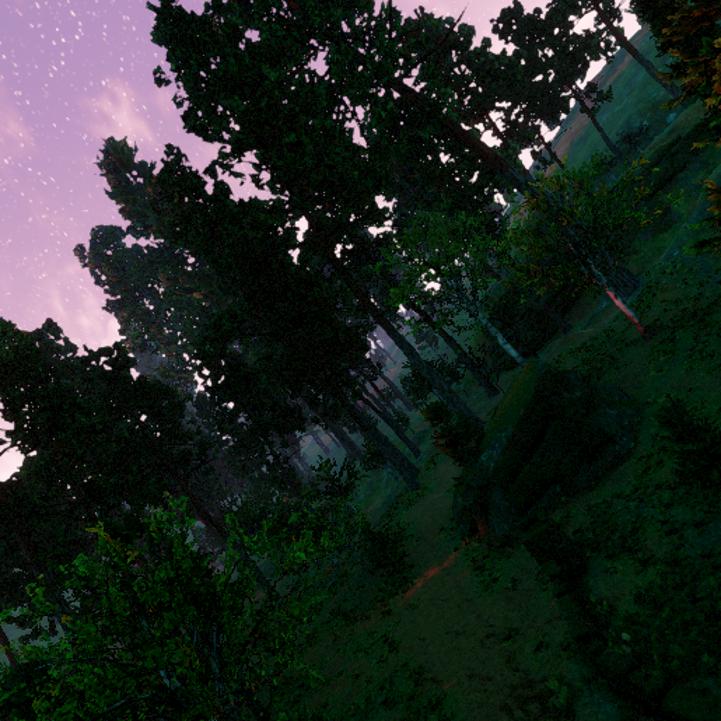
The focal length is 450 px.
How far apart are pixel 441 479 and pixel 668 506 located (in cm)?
1959

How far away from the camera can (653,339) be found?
23.7 m

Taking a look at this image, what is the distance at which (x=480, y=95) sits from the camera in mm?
52281

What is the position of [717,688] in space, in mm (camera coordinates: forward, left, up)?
(8596, -7042, -6498)

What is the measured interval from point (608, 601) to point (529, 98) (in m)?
64.5

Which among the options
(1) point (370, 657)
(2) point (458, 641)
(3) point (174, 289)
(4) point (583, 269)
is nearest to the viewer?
(2) point (458, 641)

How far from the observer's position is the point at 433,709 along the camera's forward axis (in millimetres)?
13341

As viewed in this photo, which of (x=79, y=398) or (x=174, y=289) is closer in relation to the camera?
(x=79, y=398)

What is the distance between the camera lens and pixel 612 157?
60.9 meters

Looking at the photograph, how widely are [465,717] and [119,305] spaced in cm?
8025

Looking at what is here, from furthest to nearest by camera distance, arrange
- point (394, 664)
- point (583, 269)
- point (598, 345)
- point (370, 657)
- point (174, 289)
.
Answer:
point (174, 289) → point (598, 345) → point (583, 269) → point (370, 657) → point (394, 664)

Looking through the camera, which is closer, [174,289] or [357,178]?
[357,178]

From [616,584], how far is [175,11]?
149 feet

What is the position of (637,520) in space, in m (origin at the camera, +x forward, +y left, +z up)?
(14.85, -9.22, -5.38)

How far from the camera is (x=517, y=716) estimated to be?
11.6 meters

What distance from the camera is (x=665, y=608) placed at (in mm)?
11014

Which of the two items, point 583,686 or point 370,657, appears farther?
point 370,657

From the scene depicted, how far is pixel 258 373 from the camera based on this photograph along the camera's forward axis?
42381 mm

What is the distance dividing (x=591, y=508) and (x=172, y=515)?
50.4ft

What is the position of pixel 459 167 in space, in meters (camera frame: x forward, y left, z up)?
(44.83, -9.46, 18.34)

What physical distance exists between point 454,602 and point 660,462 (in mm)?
9772

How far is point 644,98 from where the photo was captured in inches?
2572

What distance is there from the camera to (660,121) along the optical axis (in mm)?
61390
